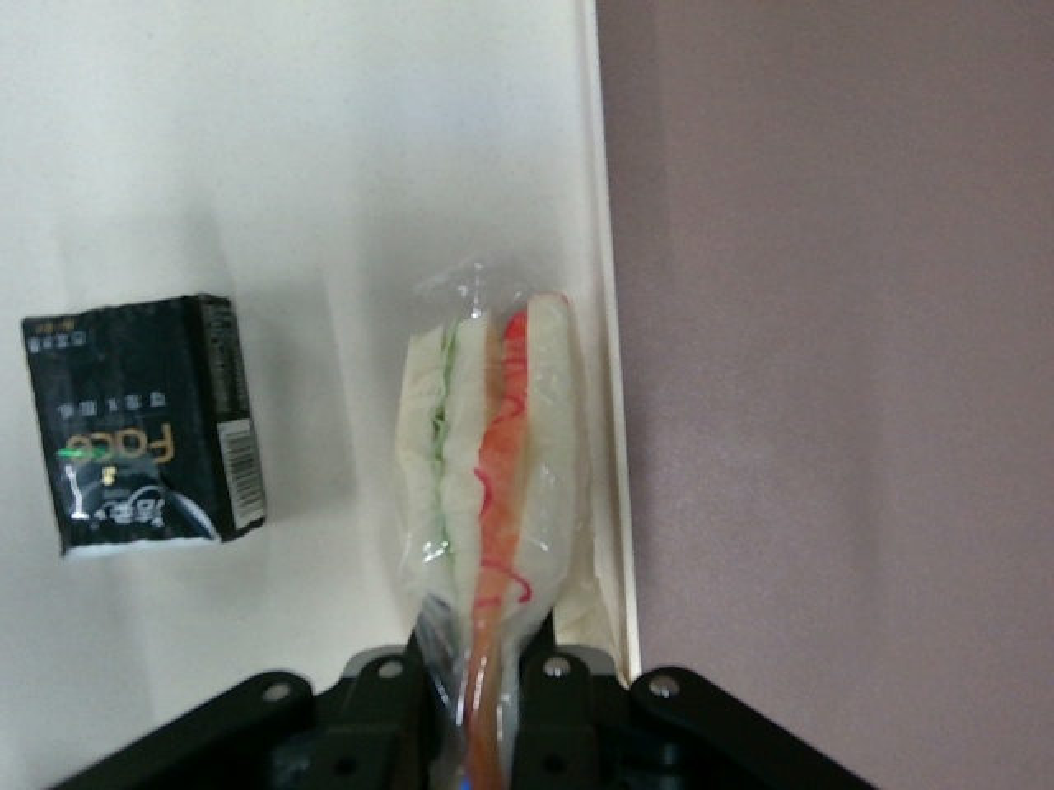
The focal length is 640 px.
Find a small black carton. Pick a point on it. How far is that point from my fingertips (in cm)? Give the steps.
Where the fingertips would meet: pixel (494, 613), depth ≈ 15.5 cm
Small black carton: pixel (140, 422), depth ≈ 17.3 cm
Ahead = object depth − fingertip depth = 17.3 − 15.5 = 1.8 cm
Right of the fingertips ≈ -9.9 cm
Down from the fingertips ≈ -4.6 cm
Total distance = √(ahead² + right² + down²) = √(1.8² + (-9.9)² + (-4.6)²) = 11.1 cm
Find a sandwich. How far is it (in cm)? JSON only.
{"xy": [491, 469], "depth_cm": 13.3}
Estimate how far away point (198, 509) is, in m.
0.175
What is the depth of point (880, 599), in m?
0.201
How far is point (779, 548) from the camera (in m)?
0.202
